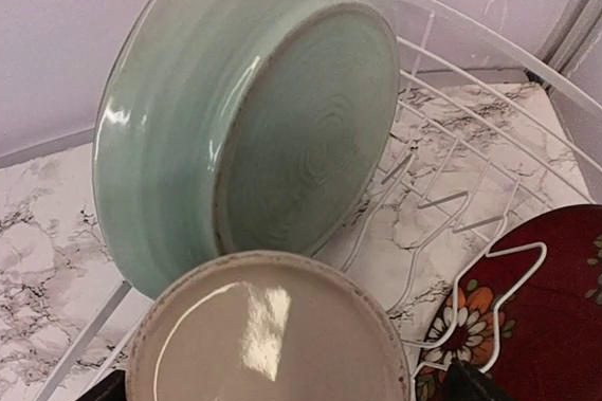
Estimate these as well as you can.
With respect to the red flower plate at (563, 364), the bowl at (267, 360) is positioned to the left in the frame.
Direction to move the gripper sideways, away from the rack at (347, 251): left.
For the rack at (347, 251) versus the red flower plate at (563, 364) in the camera frame, the vertical direction is up.
